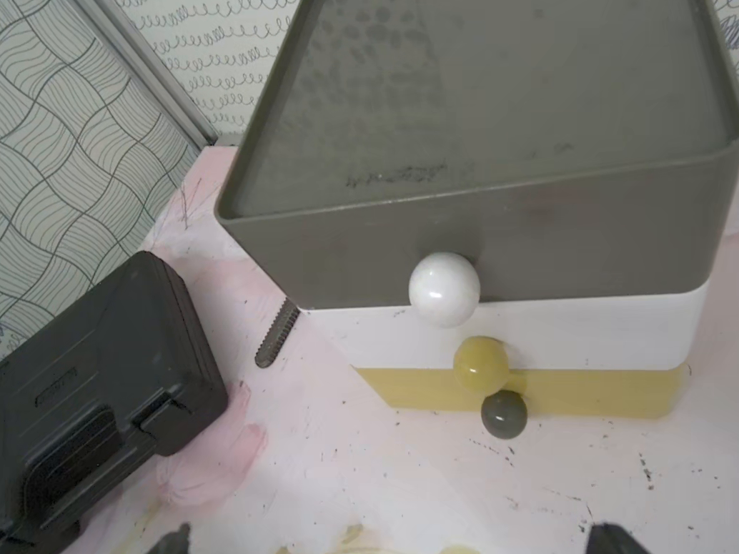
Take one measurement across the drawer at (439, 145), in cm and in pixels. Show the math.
Actual size ≈ 20.0 cm
Opposite edges: (218, 217), (727, 53)
Size in pixels = √((727 − 218)² + (217 − 53)²) = 535 px
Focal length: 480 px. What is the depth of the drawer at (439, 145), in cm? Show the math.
Distance = focal length × actual size / size in pixels = 480 × 20.0 / 535 = 17.9 cm
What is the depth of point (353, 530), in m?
0.34
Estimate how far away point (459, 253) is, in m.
0.19
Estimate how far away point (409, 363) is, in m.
0.29
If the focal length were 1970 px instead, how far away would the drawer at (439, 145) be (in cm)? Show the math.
Distance = focal length × actual size / size in pixels = 1970 × 20.0 / 535 = 73.6 cm
